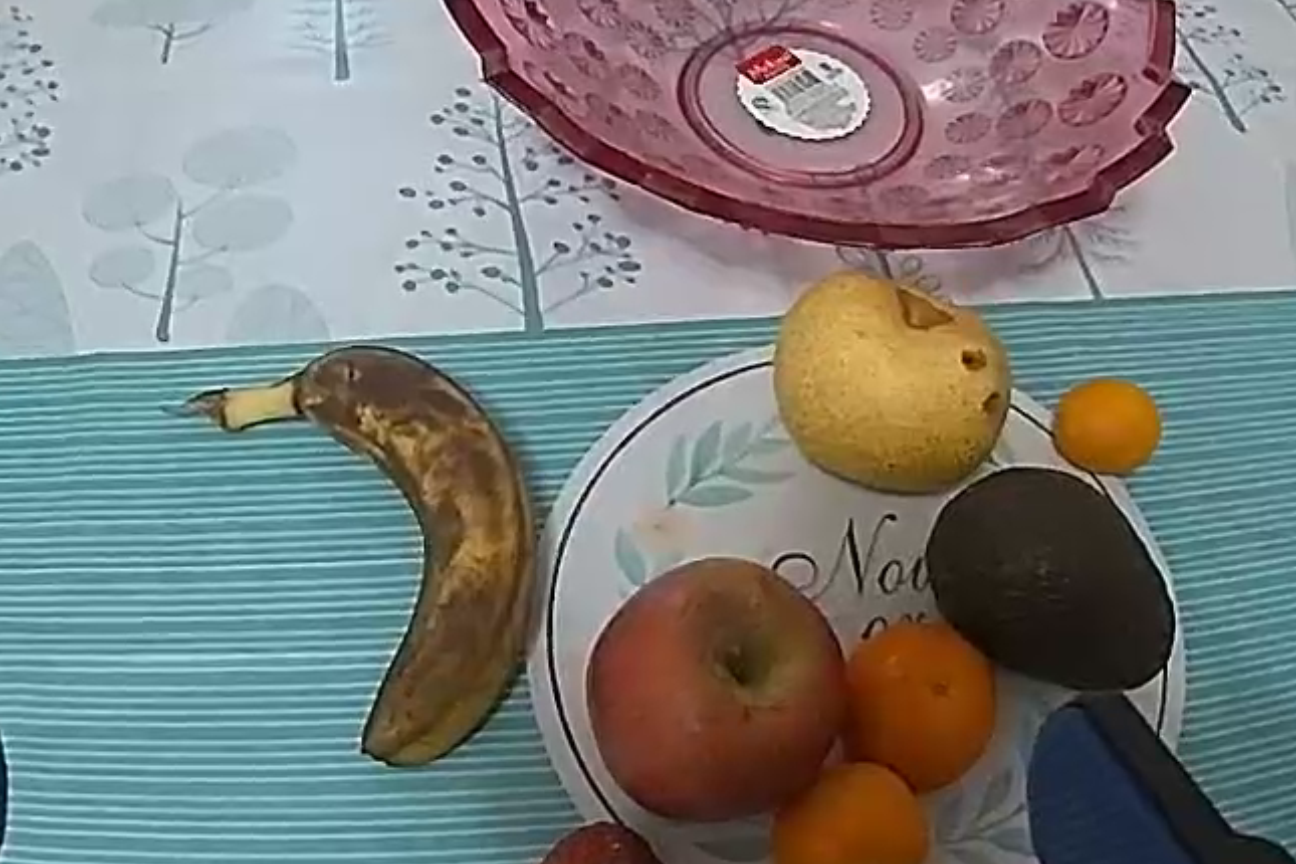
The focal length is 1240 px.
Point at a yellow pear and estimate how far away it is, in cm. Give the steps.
Location: (897, 384)
Edges: (777, 349), (1002, 424)
Size in the image = sqrt((1002 - 777)**2 + (424 - 349)**2) = 237 px
Physical size ~ 7.0 cm
Depth = focal length * physical size / size in the image = 1240 * 7.0 / 237 = 36.6 cm
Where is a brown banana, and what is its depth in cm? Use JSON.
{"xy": [384, 402], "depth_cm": 36.8}
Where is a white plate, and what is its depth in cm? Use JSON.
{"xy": [696, 467], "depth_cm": 38.2}
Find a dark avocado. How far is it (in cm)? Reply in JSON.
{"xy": [1041, 567], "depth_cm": 31.2}
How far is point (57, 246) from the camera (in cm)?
44.3
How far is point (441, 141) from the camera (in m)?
0.470
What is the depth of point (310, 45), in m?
0.506
